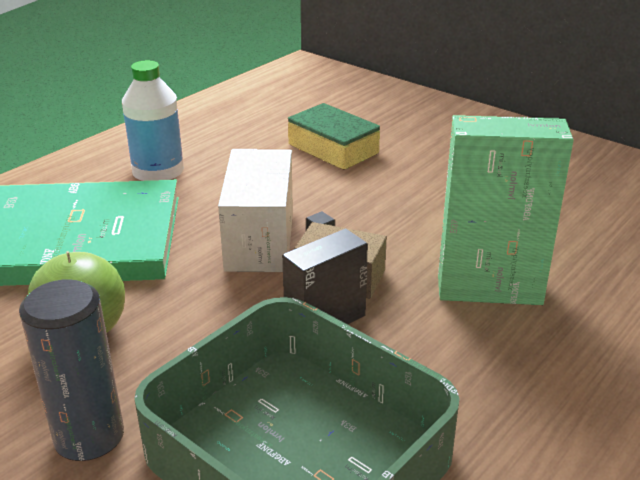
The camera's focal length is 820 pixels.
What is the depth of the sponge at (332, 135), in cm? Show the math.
True span ≈ 12.0 cm
Edges: (288, 117), (377, 153)
Span in the image = √((377 - 288)² + (153 - 117)²) = 96 px
Depth = focal length · true span / span in the image = 820 · 12.0 / 96 = 102.5 cm
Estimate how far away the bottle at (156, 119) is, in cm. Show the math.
True span ≈ 6.0 cm
Edges: (125, 124), (178, 117)
Span in the image = √((178 - 125)² + (124 - 117)²) = 53 px
Depth = focal length · true span / span in the image = 820 · 6.0 / 53 = 92.8 cm
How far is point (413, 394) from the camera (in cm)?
62.3
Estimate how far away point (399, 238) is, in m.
0.862
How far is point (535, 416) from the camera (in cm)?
64.5
